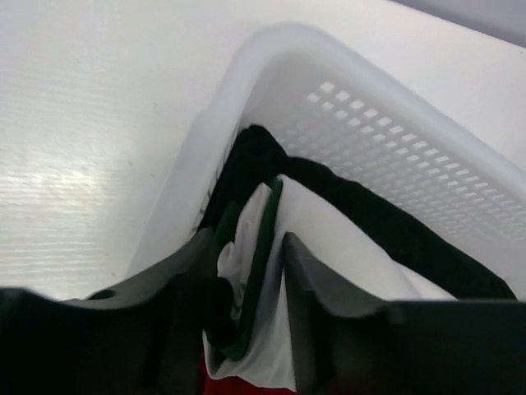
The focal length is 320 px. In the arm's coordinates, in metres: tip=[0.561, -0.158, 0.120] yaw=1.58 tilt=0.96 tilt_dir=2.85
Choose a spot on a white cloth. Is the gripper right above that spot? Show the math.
White cloth: pixel (337, 242)
Spot straight below the gripper: (249, 237)
Error right in the picture ≈ 0.049 m
Error up in the picture ≈ -0.003 m
Picture right, in the arm's axes = (cos(yaw), sin(yaw)) = (cos(1.58), sin(1.58)) = (-0.009, 1.000)
Picture up, in the arm's axes = (-sin(yaw), cos(yaw)) = (-1.000, -0.009)
Move = error right × picture right + error up × picture up = 0.049 × (-0.009, 1.000) + (-0.003) × (-1.000, -0.009) = (0.003, 0.049) m
New position = tip + move = (0.561, -0.158) + (0.003, 0.049) = (0.564, -0.109) m
Length of the move = √(0.003² + 0.049²) = 0.049 m
Lined up (within 0.02 m)? 0.049 ≥ 0.02, so no
